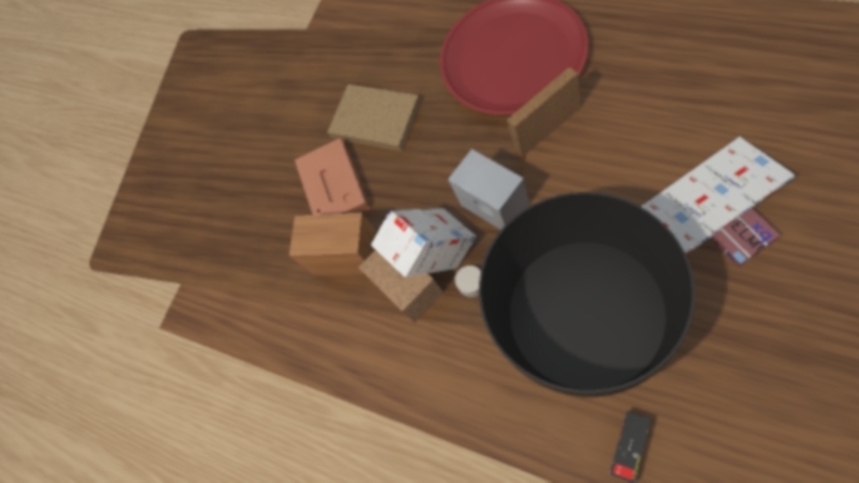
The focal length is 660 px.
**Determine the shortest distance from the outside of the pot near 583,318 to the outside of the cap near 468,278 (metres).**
0.026 m

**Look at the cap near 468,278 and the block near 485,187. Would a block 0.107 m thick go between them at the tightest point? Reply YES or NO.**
NO

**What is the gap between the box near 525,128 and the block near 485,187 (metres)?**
0.045 m

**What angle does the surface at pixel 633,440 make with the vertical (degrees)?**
90°

